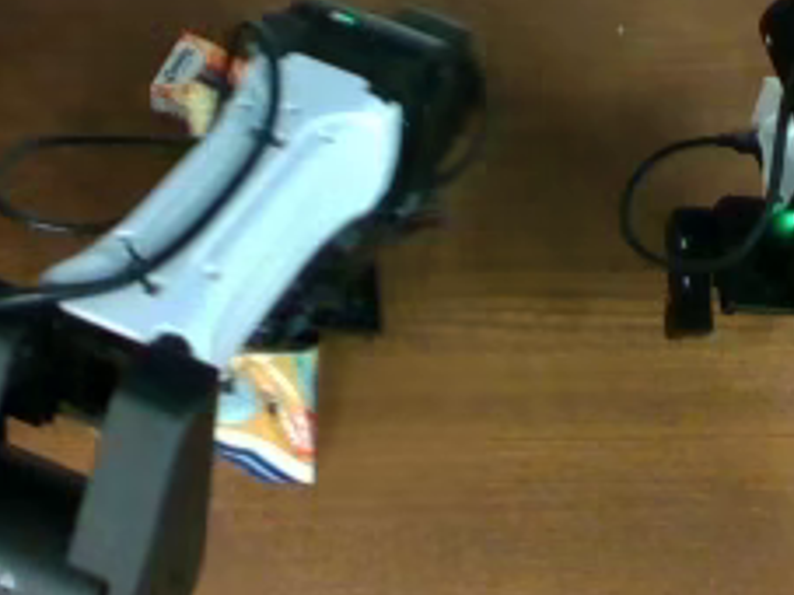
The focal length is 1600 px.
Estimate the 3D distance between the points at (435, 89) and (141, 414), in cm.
23.0
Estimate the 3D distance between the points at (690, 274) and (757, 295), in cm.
3.9
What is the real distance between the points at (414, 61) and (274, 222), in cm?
11.8
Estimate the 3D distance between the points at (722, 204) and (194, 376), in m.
0.390
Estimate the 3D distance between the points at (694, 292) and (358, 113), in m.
0.262
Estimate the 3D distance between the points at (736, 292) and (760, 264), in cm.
2.2
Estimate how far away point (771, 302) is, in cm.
80.1
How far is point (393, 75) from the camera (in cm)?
64.9
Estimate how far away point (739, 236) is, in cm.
81.5
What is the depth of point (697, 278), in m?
0.822
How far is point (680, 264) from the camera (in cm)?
82.4
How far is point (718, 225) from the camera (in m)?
0.824
